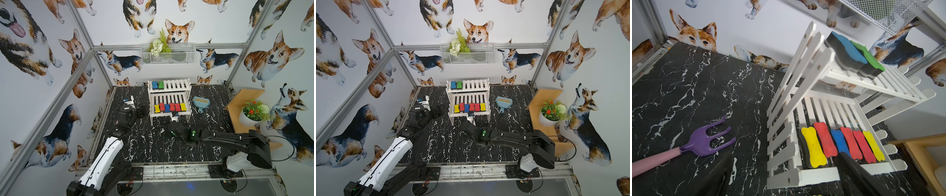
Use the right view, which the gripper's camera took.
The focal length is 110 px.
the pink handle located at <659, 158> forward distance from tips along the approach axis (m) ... 0.08
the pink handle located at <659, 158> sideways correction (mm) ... 255 left
